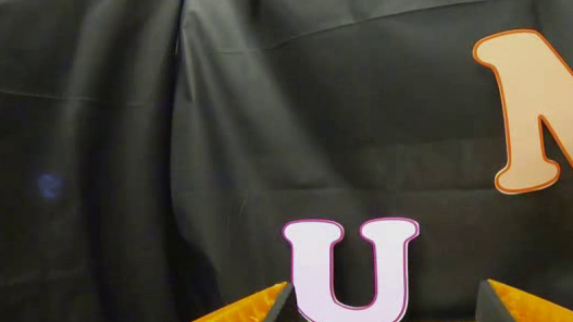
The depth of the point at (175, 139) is 89.0 cm.
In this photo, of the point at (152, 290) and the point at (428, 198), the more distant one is the point at (152, 290).
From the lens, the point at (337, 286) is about 68.5 cm away.
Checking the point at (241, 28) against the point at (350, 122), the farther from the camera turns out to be the point at (241, 28).
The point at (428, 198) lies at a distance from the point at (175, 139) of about 64.5 cm.
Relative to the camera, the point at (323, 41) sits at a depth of 65.9 cm.
